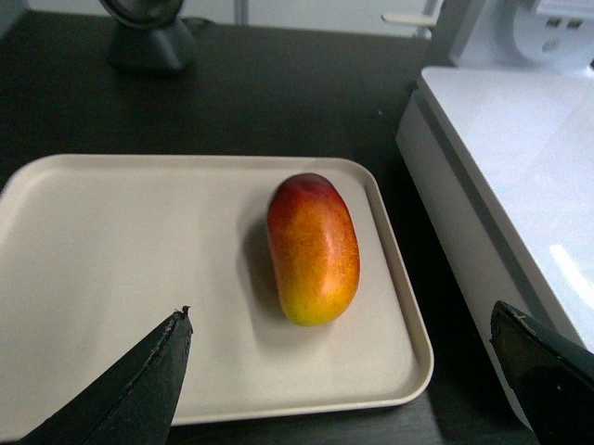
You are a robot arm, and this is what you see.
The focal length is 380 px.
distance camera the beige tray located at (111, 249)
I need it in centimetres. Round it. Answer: 28 centimetres
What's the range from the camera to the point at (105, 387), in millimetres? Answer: 70 millimetres
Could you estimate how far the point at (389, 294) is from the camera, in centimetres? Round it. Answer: 27 centimetres
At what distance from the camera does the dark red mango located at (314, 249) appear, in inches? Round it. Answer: 9 inches
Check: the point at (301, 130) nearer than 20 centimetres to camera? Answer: No
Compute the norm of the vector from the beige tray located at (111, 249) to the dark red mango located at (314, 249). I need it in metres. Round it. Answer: 0.16 metres
